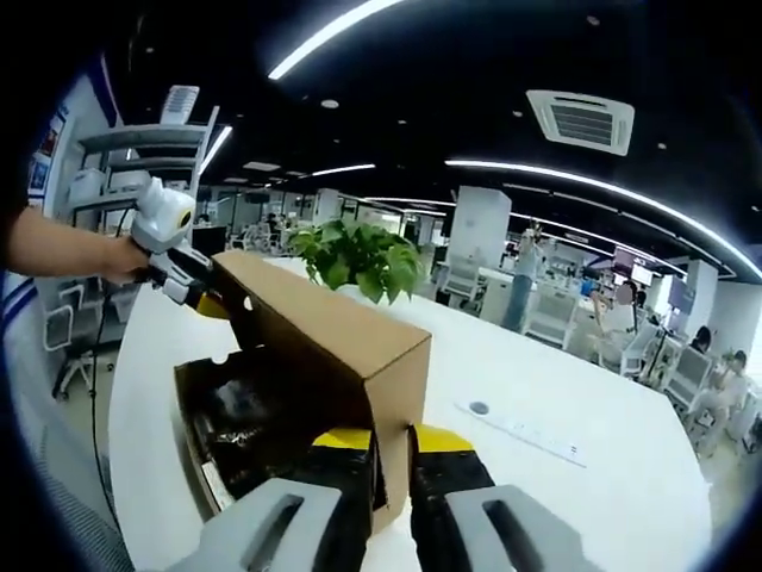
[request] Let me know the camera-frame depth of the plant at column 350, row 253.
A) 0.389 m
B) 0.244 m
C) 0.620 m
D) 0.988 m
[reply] C) 0.620 m
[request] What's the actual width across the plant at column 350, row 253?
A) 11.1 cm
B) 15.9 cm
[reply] B) 15.9 cm
